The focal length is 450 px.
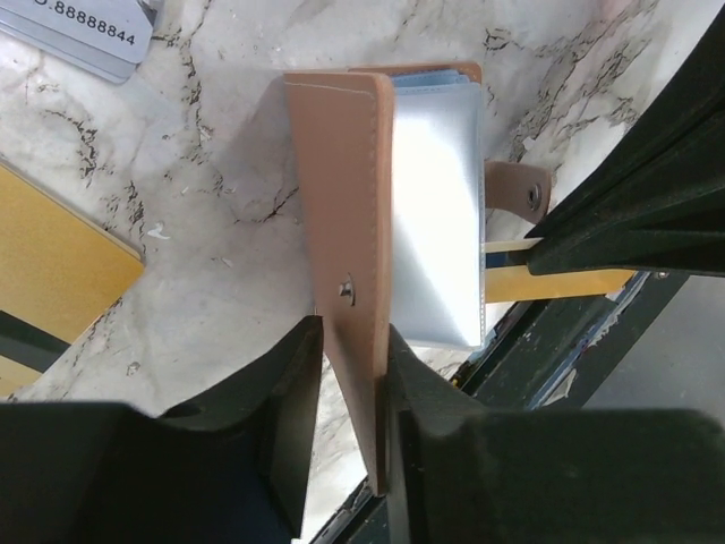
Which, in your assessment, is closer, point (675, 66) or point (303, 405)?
point (303, 405)

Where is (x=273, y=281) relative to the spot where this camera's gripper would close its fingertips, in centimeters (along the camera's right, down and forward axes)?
(-2.9, -1.7, 2.3)

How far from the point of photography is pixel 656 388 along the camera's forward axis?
0.411 m

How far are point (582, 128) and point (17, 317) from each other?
248 mm

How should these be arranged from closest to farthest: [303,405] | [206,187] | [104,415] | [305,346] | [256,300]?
[104,415] → [303,405] → [305,346] → [206,187] → [256,300]

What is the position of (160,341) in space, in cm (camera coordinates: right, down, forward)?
(-7.4, 2.3, 16.0)

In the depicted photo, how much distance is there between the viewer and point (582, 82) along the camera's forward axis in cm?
20.9

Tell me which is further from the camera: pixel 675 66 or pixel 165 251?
pixel 675 66

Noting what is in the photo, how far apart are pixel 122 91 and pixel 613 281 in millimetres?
185

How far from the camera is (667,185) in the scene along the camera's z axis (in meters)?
0.114

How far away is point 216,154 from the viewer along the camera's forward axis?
0.143 meters

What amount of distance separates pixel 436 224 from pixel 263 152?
6.4cm

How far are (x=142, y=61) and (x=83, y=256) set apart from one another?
0.196ft

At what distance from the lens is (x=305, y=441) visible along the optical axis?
0.099 m

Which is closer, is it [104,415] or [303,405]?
[104,415]

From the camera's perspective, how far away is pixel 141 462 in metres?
0.036

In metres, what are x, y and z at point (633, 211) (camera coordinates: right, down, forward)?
(0.075, -0.019, 0.123)

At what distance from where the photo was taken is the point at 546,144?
21.4 centimetres

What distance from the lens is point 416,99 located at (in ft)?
0.479

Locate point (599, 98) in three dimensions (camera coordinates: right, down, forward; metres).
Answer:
(0.117, -0.089, 0.219)

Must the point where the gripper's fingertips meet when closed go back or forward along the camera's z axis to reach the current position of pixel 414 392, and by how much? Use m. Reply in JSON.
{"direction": "back", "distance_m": 0.064}

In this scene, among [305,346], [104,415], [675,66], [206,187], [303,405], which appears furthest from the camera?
[675,66]

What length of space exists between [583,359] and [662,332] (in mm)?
104

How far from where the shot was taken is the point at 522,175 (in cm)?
17.7

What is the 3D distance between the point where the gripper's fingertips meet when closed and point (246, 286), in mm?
45

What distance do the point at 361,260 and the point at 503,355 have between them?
19.4 cm

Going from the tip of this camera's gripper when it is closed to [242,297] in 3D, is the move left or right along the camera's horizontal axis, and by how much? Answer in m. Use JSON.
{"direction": "left", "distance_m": 0.040}
